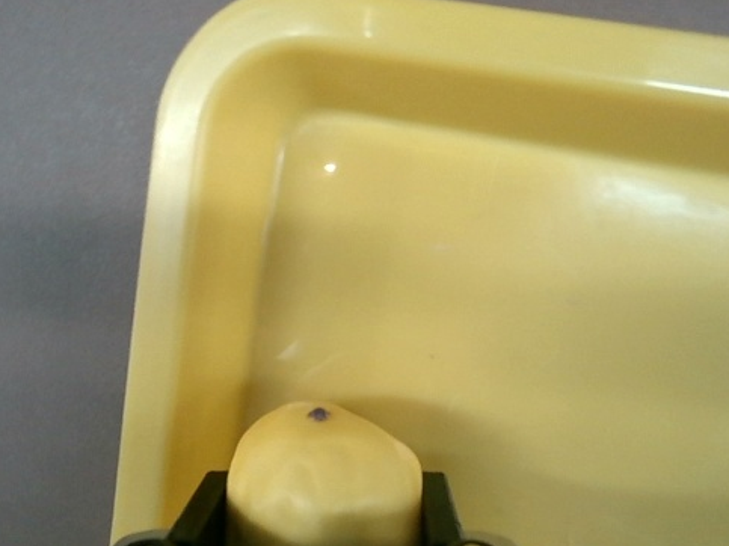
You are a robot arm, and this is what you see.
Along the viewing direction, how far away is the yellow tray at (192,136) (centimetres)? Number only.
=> 16.4
